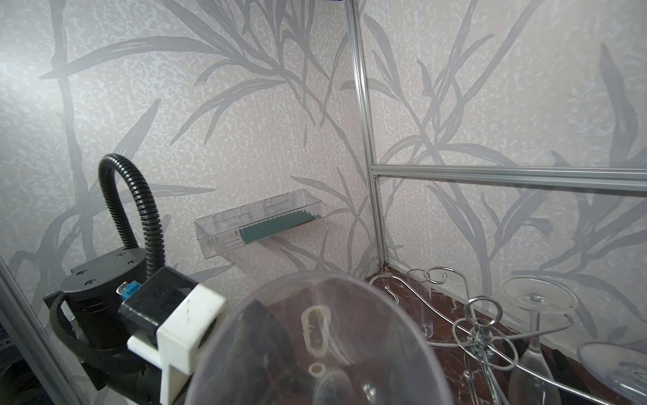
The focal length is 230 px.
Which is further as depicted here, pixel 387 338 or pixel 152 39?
pixel 152 39

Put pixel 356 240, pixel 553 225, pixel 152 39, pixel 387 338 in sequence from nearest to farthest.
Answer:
pixel 387 338 < pixel 553 225 < pixel 152 39 < pixel 356 240

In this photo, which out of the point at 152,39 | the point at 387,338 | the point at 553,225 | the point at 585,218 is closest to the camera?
the point at 387,338

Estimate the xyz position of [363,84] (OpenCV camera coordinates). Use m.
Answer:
(0.174, -0.407, 0.825)

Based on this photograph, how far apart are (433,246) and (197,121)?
2.696 feet

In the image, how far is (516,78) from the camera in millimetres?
484

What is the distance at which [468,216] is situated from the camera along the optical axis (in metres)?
0.655

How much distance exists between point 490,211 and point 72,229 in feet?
3.382

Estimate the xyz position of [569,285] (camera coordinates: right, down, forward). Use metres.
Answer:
(0.567, 0.168, 0.505)

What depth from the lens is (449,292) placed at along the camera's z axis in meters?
0.756

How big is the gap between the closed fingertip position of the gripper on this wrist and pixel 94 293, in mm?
171

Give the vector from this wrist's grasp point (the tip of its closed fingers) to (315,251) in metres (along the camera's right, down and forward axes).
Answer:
(0.001, 0.117, 0.764)

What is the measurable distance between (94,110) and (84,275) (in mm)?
527

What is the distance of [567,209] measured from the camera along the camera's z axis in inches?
18.68

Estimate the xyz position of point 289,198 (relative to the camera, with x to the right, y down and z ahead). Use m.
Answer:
(-0.087, -0.018, 0.772)

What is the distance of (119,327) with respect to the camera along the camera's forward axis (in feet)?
0.572

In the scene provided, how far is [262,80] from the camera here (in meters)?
0.681

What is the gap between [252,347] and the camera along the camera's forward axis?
67 mm

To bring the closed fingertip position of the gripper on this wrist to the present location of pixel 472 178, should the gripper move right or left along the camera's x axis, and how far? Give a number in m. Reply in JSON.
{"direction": "right", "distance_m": 0.399}

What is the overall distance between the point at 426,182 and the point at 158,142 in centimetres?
78.1

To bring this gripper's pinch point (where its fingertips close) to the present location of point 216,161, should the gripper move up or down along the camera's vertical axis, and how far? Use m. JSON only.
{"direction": "up", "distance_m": 0.164}

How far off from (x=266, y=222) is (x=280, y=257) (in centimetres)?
14.6

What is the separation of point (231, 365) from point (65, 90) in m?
0.713

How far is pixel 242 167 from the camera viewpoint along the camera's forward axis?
0.689m

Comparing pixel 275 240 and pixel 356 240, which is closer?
pixel 275 240

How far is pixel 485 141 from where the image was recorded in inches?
22.27

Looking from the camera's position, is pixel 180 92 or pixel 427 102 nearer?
pixel 180 92
